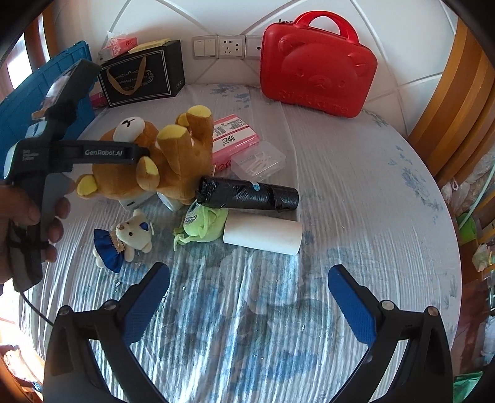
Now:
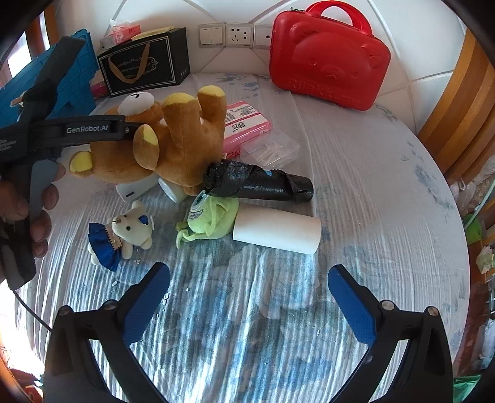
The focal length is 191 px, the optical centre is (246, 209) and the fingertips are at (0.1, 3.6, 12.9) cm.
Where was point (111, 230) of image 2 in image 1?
[114, 236]
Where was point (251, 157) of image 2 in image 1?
[240, 168]
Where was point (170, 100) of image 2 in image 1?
[165, 135]
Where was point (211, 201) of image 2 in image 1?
[203, 208]
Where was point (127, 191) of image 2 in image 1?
[128, 201]
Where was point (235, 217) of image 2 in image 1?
[225, 222]
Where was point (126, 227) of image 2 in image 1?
[128, 232]
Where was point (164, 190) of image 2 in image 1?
[161, 200]
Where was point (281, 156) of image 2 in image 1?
[269, 166]
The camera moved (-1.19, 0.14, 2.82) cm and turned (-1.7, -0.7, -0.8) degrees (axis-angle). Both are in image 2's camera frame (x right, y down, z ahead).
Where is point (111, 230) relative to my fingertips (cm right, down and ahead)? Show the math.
Same point in image 1: (114, 236)
Lens distortion: too large to triangulate
Depth by eye ≈ 20.7 cm
Right of the camera ≈ -18.3 cm
Down from the camera ≈ 2.9 cm
From the fingertips = (right, down, depth) − fingertips = (-18.3, 2.9, 20.7) − (0.1, 3.6, 12.9) = (-18.4, -0.7, 7.8) cm
Between the fingers? no
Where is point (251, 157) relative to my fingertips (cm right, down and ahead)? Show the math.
Same point in image 1: (240, 168)
Lens distortion: small
With the camera's turn undone = (240, 168) rotated by (1.7, 0.7, 0.8) degrees = (243, 162)
Disparity in x = 243 − 251 = -8 px, too small to triangulate
Depth by eye ≈ 29.3 cm
Right of the camera ≈ 0.7 cm
Down from the camera ≈ -8.2 cm
From the fingertips = (right, down, depth) − fingertips = (0.7, -8.2, 29.3) − (0.1, 3.6, 12.9) = (0.6, -11.8, 16.4) cm
Between the fingers? no
